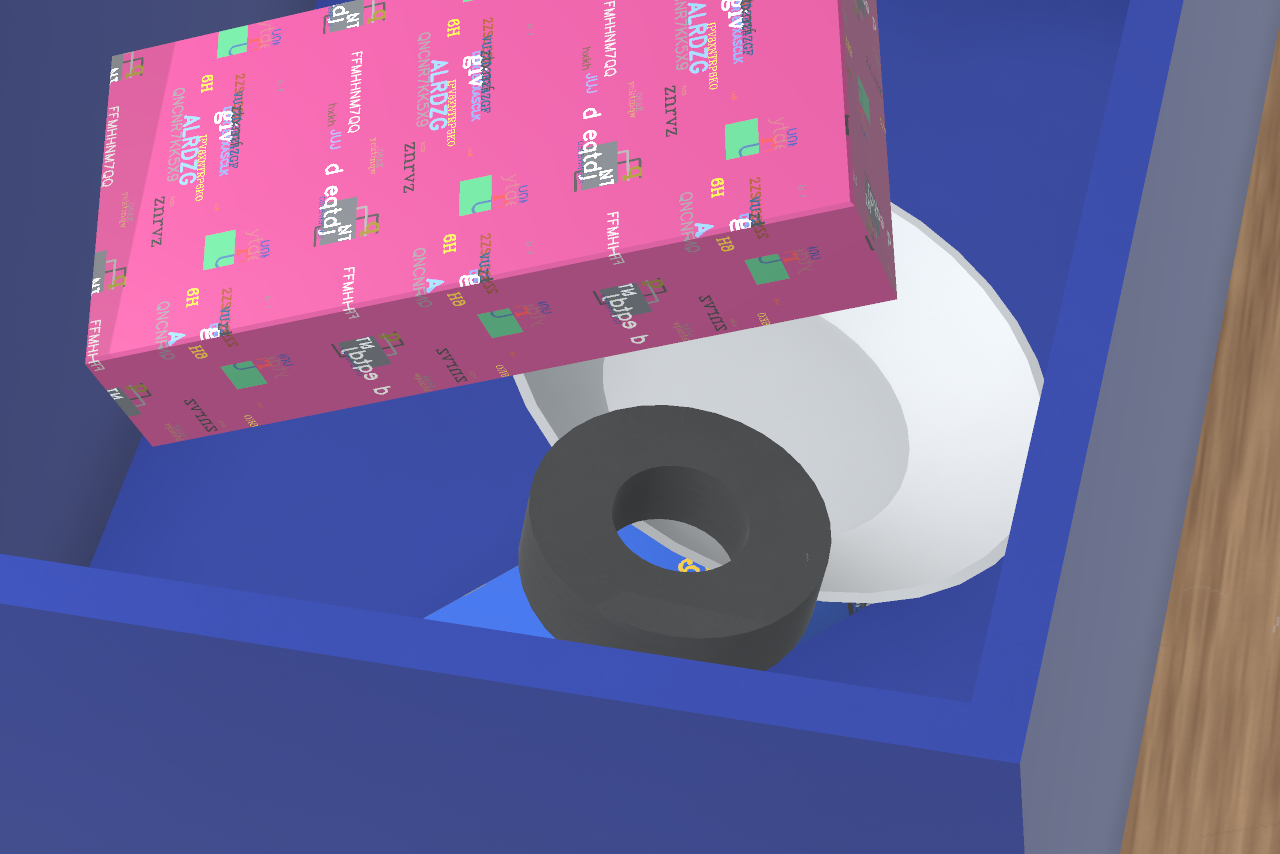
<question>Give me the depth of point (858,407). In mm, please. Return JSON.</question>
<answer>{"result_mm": 888}</answer>
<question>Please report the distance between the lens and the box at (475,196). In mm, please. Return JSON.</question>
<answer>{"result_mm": 744}</answer>
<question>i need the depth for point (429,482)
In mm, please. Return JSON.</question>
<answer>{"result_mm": 947}</answer>
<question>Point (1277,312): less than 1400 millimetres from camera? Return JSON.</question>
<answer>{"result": true}</answer>
